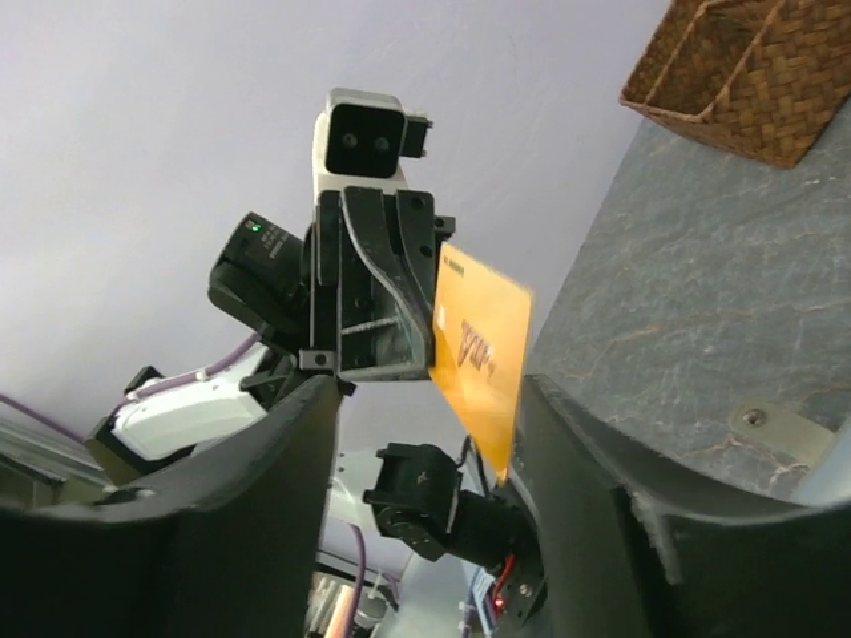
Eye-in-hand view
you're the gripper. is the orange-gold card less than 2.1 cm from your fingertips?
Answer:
No
